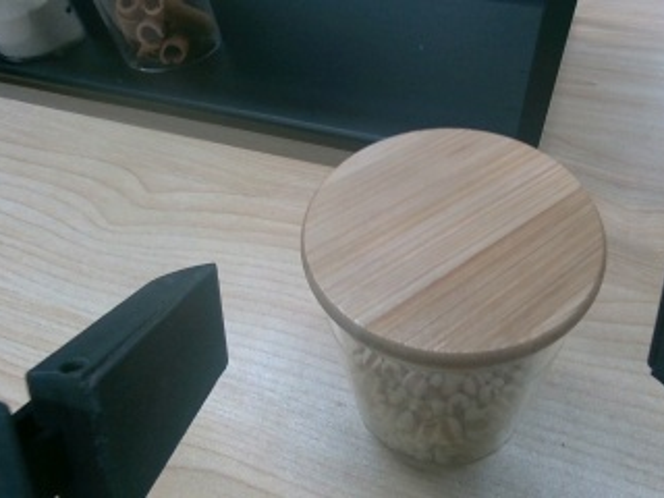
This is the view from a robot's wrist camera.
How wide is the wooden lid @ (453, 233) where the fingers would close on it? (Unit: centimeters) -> 6.2
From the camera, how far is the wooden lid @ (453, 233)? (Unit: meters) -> 0.095
